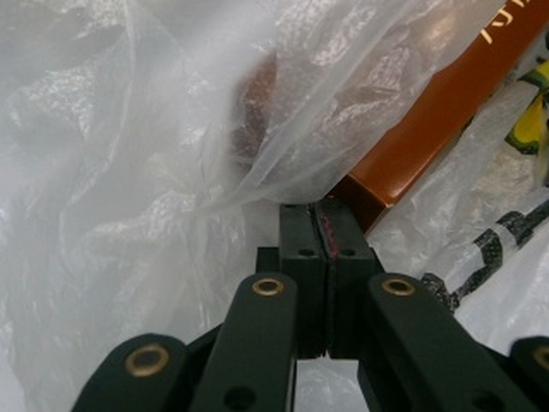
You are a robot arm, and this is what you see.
Depth estimate for point <33, 129>, please. Reply in plain English.
=> I'd estimate 0.151 m.
In terms of depth, which comes first from the camera: the bag at <124, 172> or the box at <445, 121>? Reply in plain English.
=> The box is closer to the camera.
Say which is more distant from the camera: point <328, 103> or point <71, 179>. Reply in plain English.
=> Point <71, 179> is further.
What depth would a depth sensor at the camera report for point <259, 189>? Reply in plain English.
=> It's 0.116 m away.
Which is nearer to the camera, would you say: point <114, 81> or point <52, 251>? Reply in plain English.
=> It looks like point <52, 251> is nearer.
depth from camera for point <376, 318>
Reply in plain English.
=> Roughly 0.068 m.
